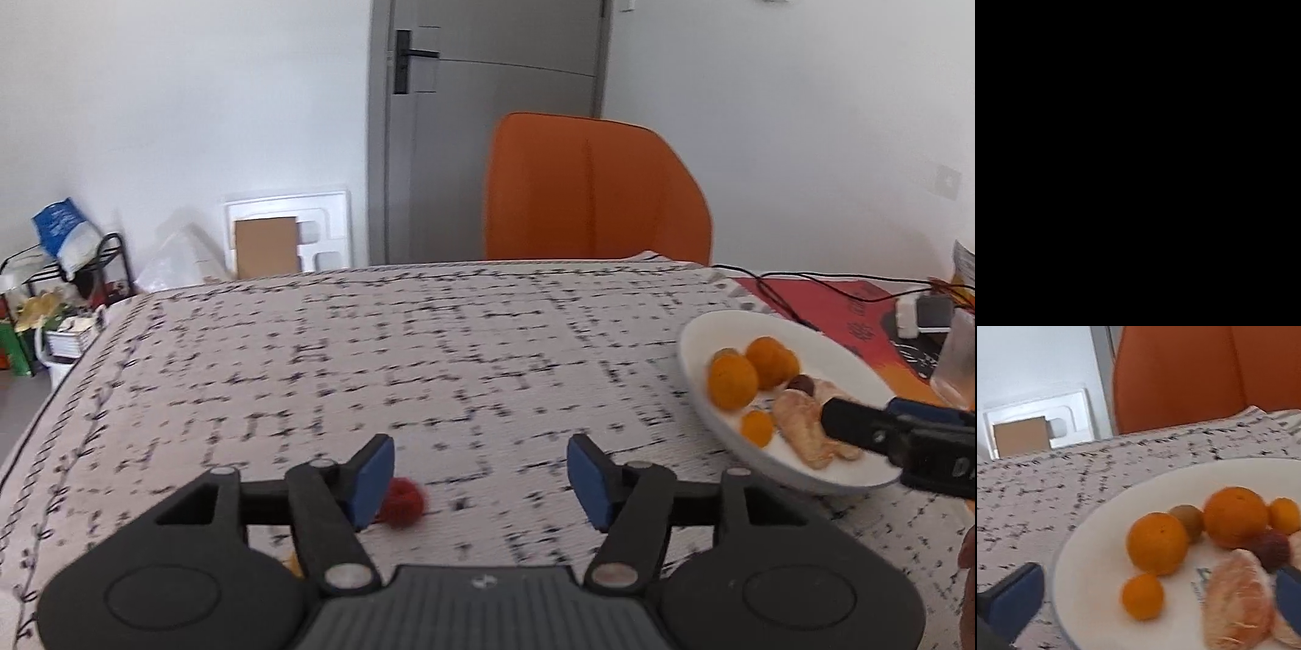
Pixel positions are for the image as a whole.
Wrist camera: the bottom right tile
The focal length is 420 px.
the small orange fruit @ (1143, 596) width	2.4 cm
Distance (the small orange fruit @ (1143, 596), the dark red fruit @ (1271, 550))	7.7 cm
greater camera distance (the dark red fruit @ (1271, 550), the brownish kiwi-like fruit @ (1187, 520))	the brownish kiwi-like fruit
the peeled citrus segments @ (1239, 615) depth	19.6 cm
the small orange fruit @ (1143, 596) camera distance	21.9 cm
